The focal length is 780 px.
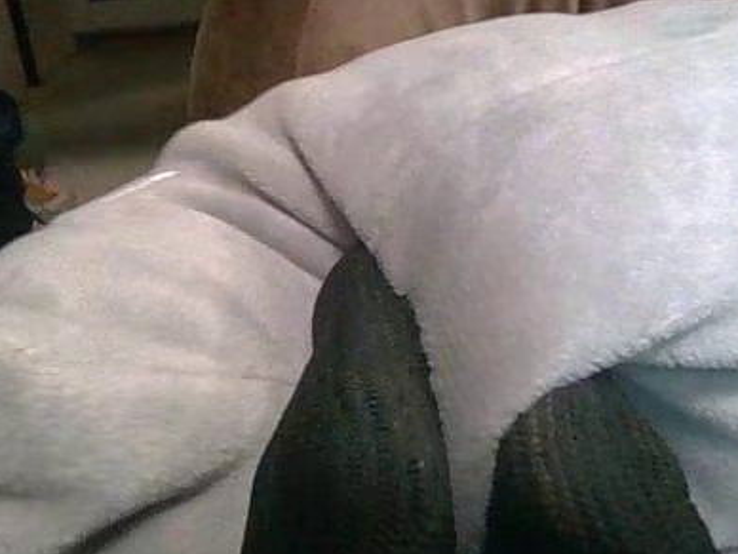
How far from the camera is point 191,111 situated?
586mm

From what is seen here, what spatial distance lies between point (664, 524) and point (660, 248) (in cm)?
2.4

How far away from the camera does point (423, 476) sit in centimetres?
6.3

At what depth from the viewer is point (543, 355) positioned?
0.218ft

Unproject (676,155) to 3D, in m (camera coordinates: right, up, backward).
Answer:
(0.030, 0.012, -0.075)

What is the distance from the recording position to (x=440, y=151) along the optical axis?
0.091 meters

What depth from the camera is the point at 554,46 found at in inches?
3.98

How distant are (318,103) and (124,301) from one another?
4.6 cm

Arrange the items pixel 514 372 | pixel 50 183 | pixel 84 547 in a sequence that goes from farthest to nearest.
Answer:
pixel 50 183, pixel 84 547, pixel 514 372

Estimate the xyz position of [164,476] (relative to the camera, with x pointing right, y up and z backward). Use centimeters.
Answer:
(-2.2, -2.2, -8.6)

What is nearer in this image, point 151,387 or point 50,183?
point 151,387

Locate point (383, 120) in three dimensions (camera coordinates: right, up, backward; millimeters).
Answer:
(2, 22, -110)

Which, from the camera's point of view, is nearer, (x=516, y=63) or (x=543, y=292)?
(x=543, y=292)

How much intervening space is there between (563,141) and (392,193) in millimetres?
24

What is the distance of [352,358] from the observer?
69 millimetres

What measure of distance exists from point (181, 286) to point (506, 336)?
0.053 meters

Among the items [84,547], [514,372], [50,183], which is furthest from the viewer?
[50,183]

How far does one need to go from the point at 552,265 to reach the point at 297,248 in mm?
53

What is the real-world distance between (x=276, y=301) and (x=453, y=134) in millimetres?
35

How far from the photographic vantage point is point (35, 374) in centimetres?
8.6

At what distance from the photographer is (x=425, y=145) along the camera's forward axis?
96 millimetres

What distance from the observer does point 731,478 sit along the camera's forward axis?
0.267 ft

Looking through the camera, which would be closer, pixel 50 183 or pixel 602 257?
pixel 602 257
